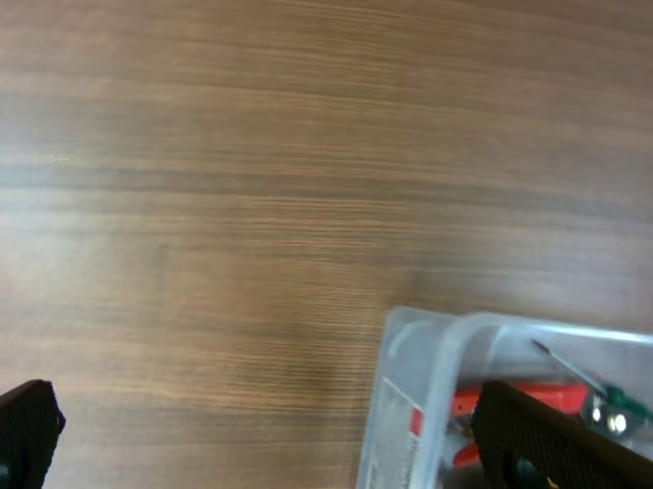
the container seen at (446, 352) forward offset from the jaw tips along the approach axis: 3.3 in
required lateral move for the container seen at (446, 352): right
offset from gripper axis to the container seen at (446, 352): 3.1 in to the right, then 2.2 in down
